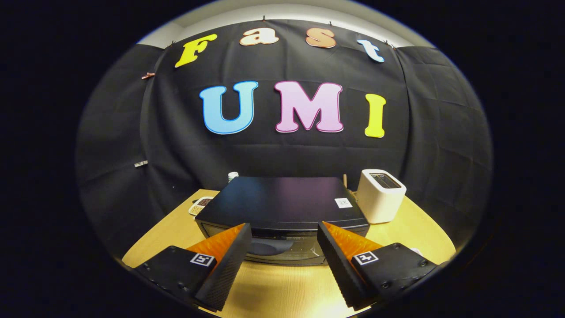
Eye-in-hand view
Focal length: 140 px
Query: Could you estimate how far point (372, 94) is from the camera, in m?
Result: Looks like 0.652 m.
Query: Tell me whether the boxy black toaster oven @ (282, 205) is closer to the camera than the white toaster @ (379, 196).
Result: Yes
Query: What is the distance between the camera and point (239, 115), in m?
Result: Roughly 0.673 m from the viewpoint.
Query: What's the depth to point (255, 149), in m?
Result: 0.733 m from the camera.
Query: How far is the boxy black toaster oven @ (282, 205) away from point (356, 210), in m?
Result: It comes to 0.148 m.
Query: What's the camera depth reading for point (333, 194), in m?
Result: Somewhere near 0.313 m.
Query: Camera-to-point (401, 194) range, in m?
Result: About 0.343 m from the camera.
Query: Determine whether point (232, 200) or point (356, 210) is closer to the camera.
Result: I'd say point (356, 210).
